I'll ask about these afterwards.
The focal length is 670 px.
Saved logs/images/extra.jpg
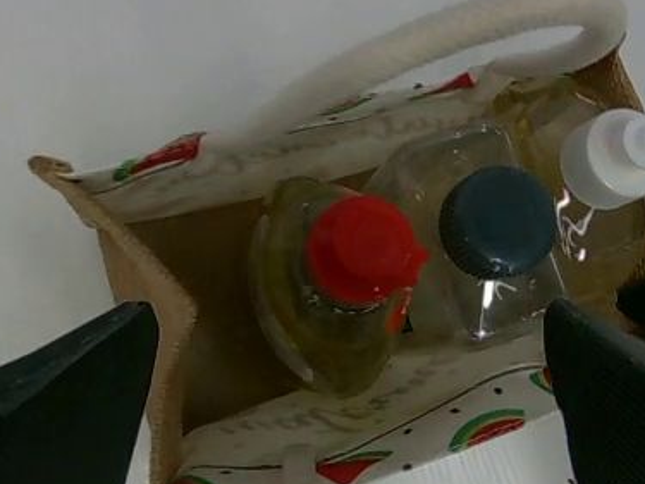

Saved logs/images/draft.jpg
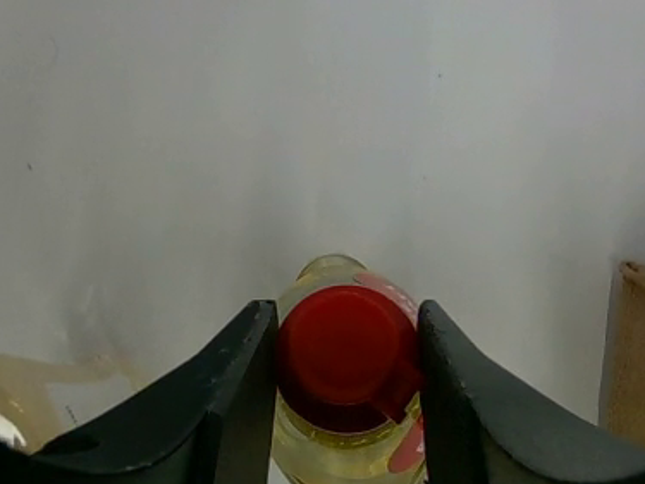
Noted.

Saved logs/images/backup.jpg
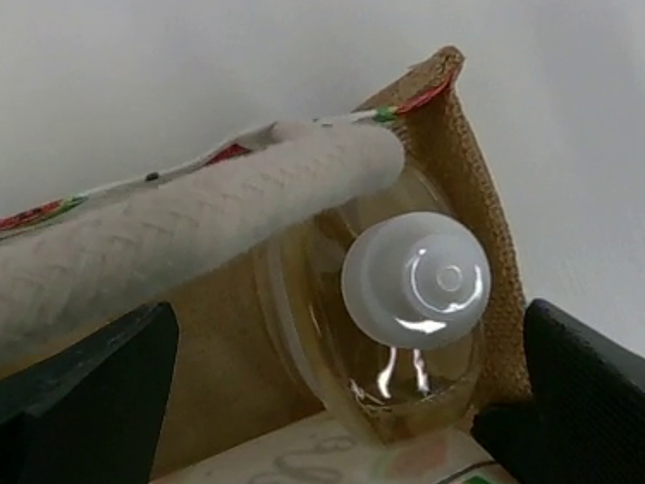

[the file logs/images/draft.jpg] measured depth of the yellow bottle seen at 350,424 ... 13.0 centimetres.
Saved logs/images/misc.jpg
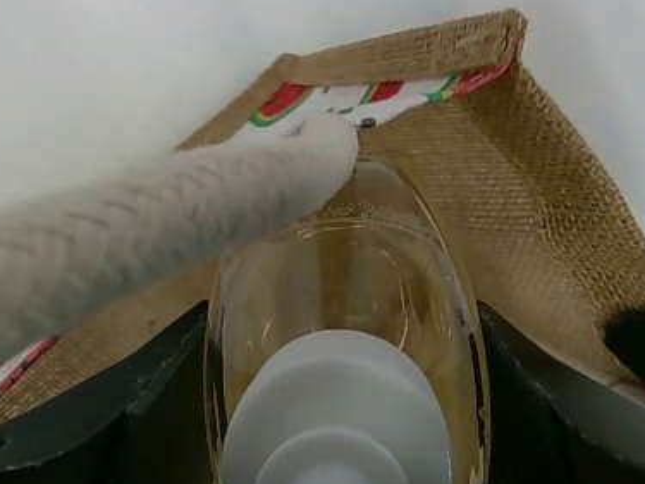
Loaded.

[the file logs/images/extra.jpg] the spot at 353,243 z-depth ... 17.6 centimetres.
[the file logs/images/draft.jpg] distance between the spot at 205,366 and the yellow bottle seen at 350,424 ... 3.8 centimetres.
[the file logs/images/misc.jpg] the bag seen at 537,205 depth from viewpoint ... 18.3 centimetres.
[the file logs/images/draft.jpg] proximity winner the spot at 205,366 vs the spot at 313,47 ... The spot at 205,366.
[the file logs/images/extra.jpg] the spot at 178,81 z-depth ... 38.5 centimetres.
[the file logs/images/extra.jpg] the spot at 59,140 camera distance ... 37.0 centimetres.
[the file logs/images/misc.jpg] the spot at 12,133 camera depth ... 33.2 centimetres.
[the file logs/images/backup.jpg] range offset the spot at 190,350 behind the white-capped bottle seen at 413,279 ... 16.9 centimetres.
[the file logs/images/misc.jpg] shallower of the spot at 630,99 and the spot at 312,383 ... The spot at 312,383.
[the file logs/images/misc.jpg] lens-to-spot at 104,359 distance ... 26.1 centimetres.
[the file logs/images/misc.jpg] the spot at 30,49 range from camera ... 33.2 centimetres.
